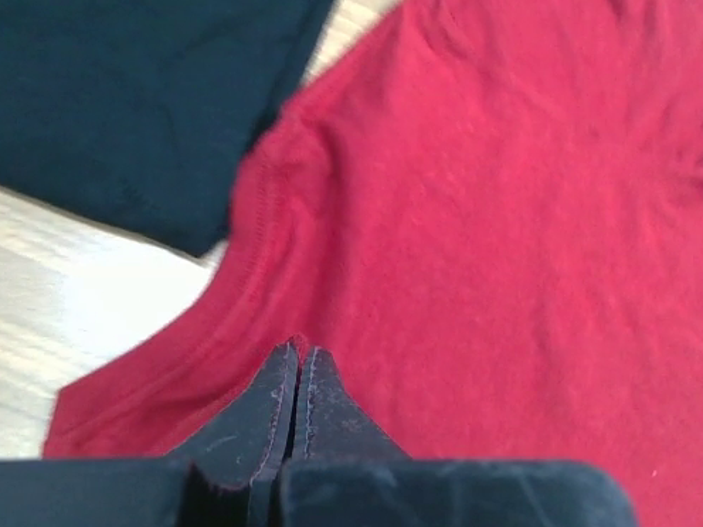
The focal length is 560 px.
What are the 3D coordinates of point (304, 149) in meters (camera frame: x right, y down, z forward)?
(-0.024, -0.056, 0.277)

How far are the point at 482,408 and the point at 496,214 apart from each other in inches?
4.12

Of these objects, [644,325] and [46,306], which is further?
[644,325]

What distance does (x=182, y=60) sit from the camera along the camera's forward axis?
0.267 metres

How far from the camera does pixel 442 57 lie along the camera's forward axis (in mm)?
316

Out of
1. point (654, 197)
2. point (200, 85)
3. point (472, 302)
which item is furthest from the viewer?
point (654, 197)

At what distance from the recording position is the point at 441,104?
31.2cm

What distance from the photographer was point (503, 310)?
0.300 meters

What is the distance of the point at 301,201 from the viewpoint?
0.912 feet

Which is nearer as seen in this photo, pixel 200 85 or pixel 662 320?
pixel 200 85

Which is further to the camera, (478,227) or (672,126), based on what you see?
(672,126)

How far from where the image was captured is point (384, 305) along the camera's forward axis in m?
0.284

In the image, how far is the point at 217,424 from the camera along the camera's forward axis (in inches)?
3.51

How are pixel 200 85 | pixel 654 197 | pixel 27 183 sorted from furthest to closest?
pixel 654 197 → pixel 200 85 → pixel 27 183

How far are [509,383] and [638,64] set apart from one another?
0.209 meters

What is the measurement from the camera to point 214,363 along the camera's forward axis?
25.9 centimetres

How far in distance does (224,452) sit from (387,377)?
0.208m

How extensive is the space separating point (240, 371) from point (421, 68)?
18.6 centimetres

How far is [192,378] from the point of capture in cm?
25.6

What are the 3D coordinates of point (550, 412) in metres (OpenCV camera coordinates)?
(0.106, 0.080, 0.296)

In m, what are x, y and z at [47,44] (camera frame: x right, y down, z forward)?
(-0.140, -0.101, 0.253)

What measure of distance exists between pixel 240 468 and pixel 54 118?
0.233m

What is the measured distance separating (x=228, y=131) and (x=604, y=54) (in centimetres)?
23.1
